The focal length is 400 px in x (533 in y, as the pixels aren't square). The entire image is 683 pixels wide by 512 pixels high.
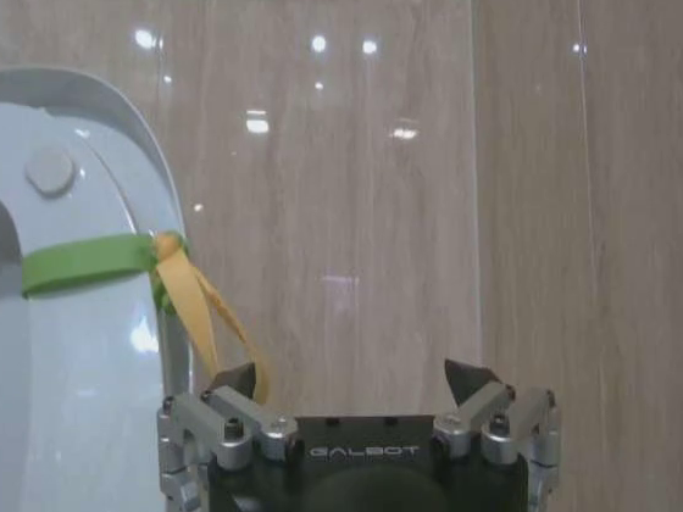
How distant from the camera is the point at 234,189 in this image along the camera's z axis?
1.952ft

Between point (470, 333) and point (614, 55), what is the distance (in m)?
0.31

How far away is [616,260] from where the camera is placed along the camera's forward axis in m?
0.35

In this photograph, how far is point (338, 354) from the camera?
56.0 centimetres

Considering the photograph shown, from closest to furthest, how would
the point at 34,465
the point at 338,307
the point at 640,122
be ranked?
the point at 34,465
the point at 640,122
the point at 338,307

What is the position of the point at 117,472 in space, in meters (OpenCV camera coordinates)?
(-0.122, 0.089, 0.216)

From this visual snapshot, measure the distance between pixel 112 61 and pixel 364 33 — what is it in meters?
0.40

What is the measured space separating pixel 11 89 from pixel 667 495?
60.8 cm

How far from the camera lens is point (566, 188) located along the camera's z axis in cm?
42.5

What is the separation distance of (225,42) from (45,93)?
31.2 cm

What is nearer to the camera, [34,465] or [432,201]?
[34,465]

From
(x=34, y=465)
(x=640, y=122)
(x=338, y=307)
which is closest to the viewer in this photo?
(x=34, y=465)

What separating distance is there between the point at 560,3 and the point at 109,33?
2.104 feet

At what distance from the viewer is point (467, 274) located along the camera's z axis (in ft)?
1.89

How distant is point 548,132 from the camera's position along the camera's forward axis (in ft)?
1.51

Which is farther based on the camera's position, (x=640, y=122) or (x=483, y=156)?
(x=483, y=156)

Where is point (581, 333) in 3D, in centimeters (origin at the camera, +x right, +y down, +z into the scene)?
(24.1, 5.8, 39.7)

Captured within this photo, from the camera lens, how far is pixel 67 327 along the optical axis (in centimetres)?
24.5

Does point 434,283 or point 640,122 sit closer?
point 640,122

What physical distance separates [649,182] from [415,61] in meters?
0.40

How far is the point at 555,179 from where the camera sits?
444mm

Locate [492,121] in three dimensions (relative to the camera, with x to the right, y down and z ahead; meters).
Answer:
(0.233, -0.156, 0.609)

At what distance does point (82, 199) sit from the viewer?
27.8 cm
